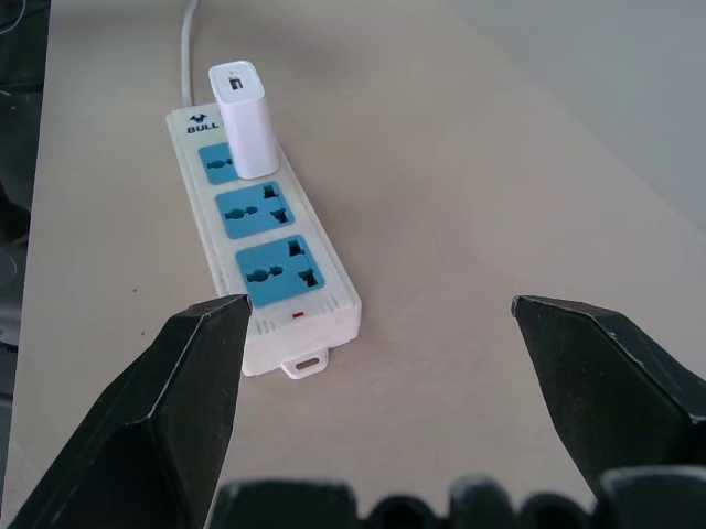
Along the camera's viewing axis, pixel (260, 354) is 18.6 cm out.
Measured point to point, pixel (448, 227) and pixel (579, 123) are 17.9 cm apart.
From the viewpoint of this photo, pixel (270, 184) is 22.8 cm away.
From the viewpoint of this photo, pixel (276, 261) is 19.8 cm away.
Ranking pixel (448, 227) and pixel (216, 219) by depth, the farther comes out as pixel (448, 227).
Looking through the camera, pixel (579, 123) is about 35.9 cm away.
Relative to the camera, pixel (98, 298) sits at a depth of 22.6 cm.
